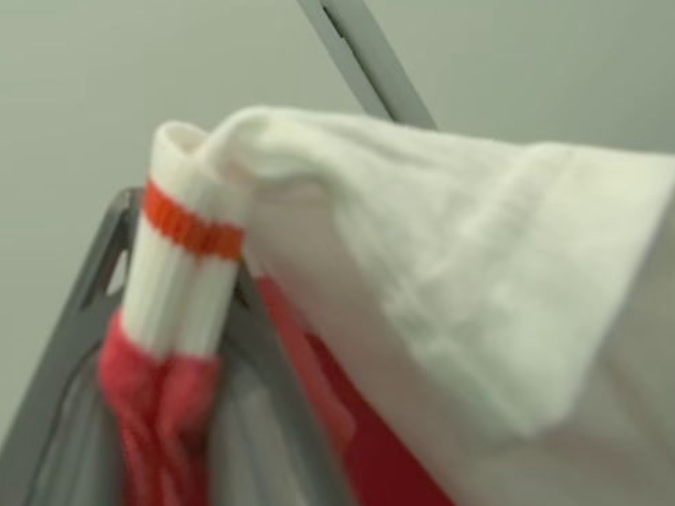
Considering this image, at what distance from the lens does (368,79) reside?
775 millimetres

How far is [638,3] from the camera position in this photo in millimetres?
1138

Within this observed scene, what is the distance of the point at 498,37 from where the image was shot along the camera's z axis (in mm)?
910

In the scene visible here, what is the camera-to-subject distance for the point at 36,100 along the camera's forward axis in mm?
489

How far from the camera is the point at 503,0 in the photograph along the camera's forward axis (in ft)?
3.038

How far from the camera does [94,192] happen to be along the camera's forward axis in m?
0.520

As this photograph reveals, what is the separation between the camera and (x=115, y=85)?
0.542 metres

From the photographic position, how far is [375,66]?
30.47 inches

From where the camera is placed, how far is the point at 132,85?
1.818ft

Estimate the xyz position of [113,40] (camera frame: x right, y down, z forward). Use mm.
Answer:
(-189, -187, 543)

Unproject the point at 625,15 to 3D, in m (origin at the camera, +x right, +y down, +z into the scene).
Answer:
(0.427, -0.363, 1.109)
